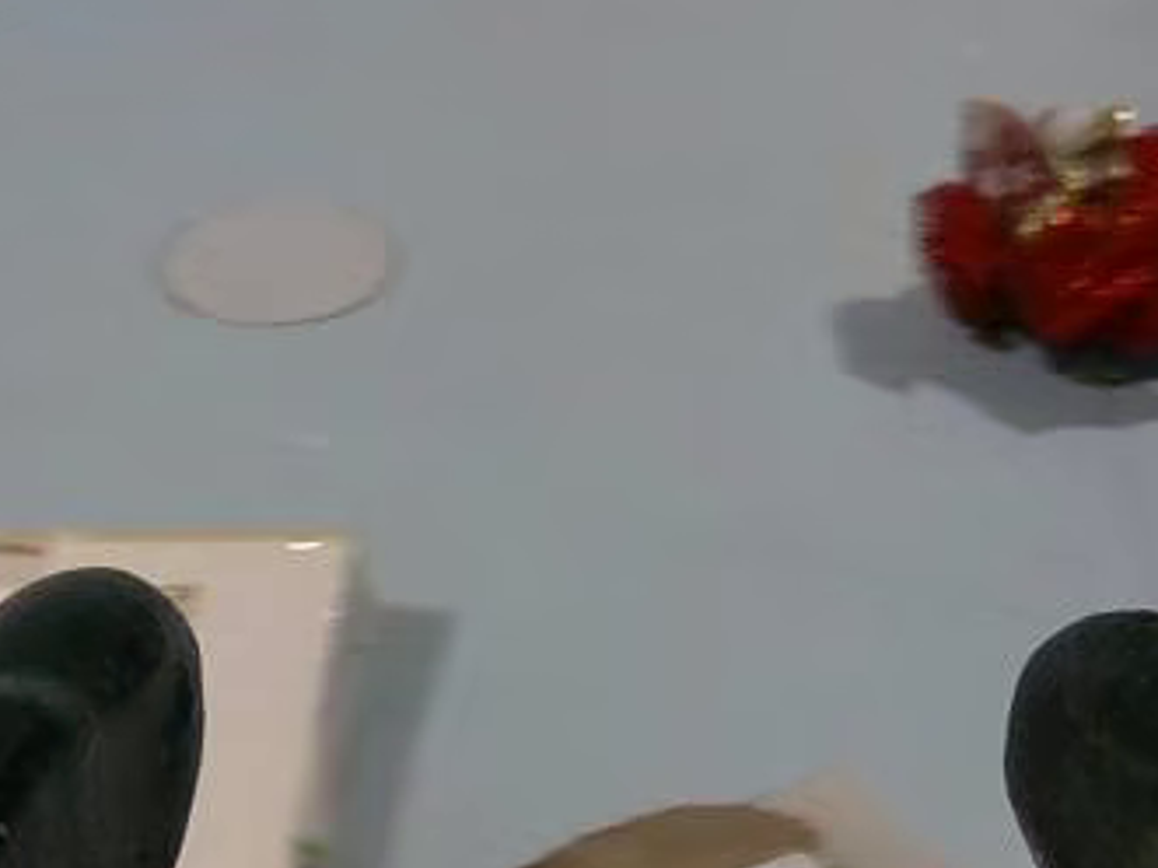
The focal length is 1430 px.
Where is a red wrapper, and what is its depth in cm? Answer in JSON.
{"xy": [1114, 236], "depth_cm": 25.2}
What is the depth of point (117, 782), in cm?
8.5
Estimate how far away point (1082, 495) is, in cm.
24.5
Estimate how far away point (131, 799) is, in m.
0.089
